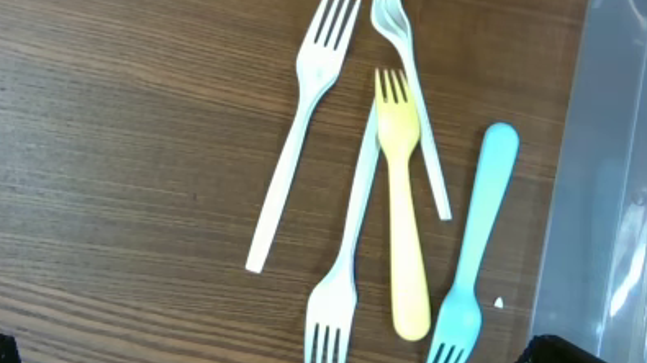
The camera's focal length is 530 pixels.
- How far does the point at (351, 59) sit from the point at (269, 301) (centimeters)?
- Somewhere around 15.0 centimeters.
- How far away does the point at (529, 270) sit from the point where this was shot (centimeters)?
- Estimated at 32.5 centimeters.
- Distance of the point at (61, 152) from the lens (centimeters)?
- 28.8 centimeters, roughly.
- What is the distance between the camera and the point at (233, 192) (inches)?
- I'd estimate 11.9 inches.
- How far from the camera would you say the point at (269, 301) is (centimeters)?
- It's roughly 29.8 centimeters from the lens.
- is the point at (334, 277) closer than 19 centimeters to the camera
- no
